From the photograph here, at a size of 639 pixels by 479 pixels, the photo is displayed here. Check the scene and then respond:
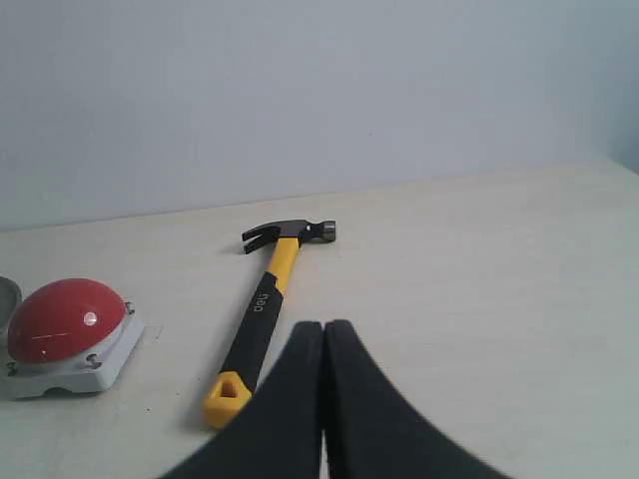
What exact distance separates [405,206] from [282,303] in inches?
10.56

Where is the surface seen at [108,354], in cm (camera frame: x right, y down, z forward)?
(-17.6, 11.2, 41.6)

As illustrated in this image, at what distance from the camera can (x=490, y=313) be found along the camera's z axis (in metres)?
0.44

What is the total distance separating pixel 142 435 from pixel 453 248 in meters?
0.36

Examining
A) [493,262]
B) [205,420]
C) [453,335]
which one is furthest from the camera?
[493,262]

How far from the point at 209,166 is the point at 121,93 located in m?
0.15

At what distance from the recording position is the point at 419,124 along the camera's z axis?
0.69m

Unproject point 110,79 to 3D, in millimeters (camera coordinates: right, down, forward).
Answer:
(-273, -186, 650)

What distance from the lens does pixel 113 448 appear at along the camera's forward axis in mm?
354

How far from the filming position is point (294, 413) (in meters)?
0.08

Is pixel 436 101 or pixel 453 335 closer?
pixel 453 335

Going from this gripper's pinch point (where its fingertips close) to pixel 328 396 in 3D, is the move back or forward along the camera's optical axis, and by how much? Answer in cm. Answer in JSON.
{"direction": "back", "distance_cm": 2.2}

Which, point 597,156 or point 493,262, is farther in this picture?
point 597,156

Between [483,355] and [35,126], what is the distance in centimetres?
63.2

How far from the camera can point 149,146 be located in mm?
693

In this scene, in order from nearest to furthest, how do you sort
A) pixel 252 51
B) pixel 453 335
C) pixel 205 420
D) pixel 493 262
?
pixel 205 420
pixel 453 335
pixel 493 262
pixel 252 51

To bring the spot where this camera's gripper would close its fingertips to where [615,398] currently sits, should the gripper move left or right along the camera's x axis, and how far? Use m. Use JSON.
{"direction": "right", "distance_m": 0.204}

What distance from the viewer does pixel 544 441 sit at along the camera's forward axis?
32.0cm

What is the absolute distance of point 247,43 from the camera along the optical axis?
0.64m

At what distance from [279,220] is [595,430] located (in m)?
0.44

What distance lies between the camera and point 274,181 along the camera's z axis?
72.2 cm

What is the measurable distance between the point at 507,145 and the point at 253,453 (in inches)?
28.11

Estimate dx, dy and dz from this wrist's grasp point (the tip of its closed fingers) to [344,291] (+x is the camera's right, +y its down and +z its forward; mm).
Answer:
(25, 38, 379)

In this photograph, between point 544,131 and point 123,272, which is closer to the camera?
point 123,272

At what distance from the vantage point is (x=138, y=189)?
2.359ft

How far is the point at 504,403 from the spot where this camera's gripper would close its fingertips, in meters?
0.28

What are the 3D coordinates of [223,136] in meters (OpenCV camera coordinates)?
(-0.134, -0.119, 0.691)
